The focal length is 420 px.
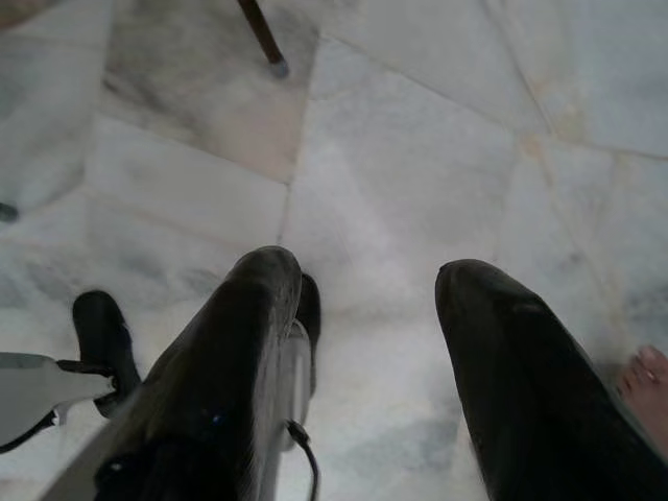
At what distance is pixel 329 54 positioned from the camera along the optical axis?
2.040 ft

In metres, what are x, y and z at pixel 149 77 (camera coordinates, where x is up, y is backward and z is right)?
(0.251, -0.621, -0.276)

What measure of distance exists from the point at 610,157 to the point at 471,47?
0.892 feet

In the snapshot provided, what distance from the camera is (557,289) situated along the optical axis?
63.7 centimetres

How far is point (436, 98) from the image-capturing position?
62.6cm

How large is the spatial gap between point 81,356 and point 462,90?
0.693 metres

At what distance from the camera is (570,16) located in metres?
0.626

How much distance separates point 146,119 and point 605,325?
77.3cm

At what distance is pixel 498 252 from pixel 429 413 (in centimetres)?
27.2

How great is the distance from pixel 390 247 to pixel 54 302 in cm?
52.2

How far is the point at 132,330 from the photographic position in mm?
635

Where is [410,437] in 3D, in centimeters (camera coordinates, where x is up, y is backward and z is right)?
(-30.2, -64.1, 12.1)

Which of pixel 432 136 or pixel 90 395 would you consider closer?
pixel 90 395

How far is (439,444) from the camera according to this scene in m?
0.642

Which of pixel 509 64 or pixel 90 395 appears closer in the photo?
pixel 90 395

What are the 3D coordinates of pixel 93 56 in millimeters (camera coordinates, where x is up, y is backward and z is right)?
(283, -621, -362)

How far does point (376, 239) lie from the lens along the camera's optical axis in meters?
0.632

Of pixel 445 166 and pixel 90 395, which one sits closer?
pixel 90 395

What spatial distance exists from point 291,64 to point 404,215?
11.19 inches

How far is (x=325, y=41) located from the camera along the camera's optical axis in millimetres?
621

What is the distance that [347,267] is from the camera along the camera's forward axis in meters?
0.633
